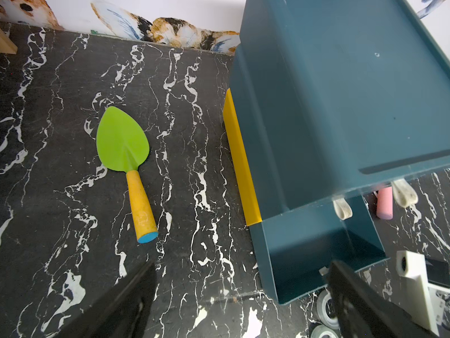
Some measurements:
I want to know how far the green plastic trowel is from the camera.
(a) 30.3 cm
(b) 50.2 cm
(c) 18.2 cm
(a) 30.3 cm
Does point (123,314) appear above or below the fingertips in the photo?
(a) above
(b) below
(b) below
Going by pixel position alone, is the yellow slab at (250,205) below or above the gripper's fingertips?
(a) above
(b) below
(a) above
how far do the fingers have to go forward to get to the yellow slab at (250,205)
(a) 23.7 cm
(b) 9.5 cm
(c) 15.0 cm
(c) 15.0 cm
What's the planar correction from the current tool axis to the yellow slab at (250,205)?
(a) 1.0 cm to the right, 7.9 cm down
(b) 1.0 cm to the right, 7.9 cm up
(a) 1.0 cm to the right, 7.9 cm down
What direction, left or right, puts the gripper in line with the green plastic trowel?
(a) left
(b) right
(a) left
